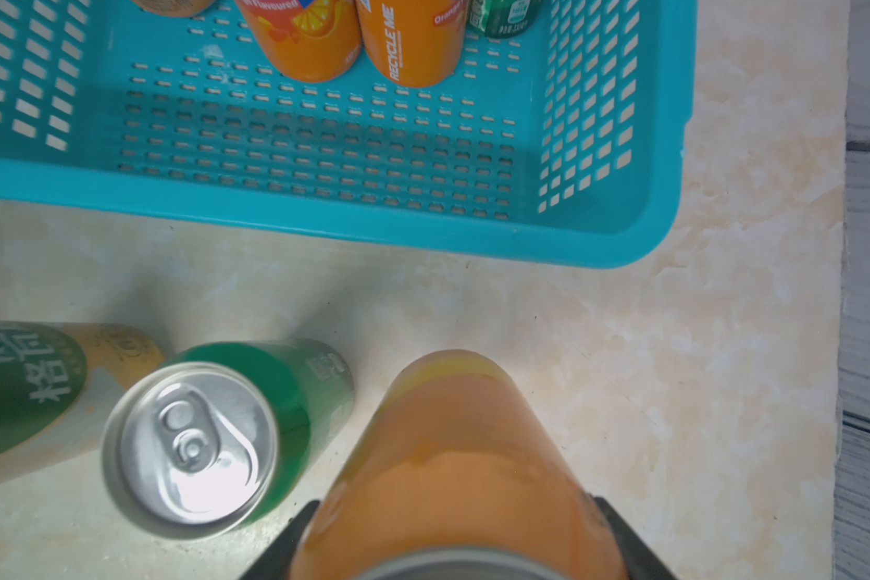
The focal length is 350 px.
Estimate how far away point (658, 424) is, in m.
0.25
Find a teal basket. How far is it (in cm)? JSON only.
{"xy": [128, 110], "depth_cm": 22.5}
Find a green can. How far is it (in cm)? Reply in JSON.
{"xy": [215, 434], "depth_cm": 11.4}
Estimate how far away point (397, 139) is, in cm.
23.7
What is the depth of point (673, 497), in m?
0.25
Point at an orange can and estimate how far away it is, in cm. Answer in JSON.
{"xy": [413, 6], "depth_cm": 16.9}
